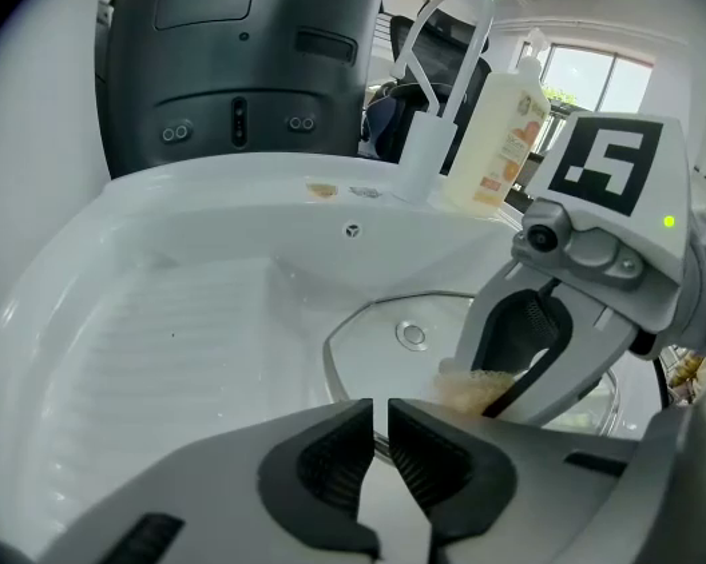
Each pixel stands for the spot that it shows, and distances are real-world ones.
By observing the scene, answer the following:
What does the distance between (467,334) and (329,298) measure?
7.90 inches

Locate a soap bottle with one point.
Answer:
(494,122)

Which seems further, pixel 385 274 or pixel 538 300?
pixel 385 274

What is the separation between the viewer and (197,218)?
7.31 inches

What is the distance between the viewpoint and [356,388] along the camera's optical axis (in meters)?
0.214

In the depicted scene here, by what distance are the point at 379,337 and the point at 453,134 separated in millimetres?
294

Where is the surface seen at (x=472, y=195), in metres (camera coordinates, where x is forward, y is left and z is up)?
(0.270, -0.181, 0.138)

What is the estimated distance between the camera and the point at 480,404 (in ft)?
0.261

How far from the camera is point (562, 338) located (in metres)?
0.065

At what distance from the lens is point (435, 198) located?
291 mm

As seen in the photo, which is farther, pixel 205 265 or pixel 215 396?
pixel 205 265

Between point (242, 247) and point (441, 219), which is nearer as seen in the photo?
point (242, 247)

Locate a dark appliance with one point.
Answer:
(240, 56)

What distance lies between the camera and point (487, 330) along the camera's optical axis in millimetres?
108

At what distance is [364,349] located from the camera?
0.865 ft

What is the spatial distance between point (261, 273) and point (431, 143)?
246mm

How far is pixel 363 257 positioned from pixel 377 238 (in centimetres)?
3.2

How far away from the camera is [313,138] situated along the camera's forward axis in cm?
38.0

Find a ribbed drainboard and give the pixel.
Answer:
(166, 350)

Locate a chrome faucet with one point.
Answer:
[445,42]

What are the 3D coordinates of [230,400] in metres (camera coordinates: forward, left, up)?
(0.096, 0.072, -0.065)
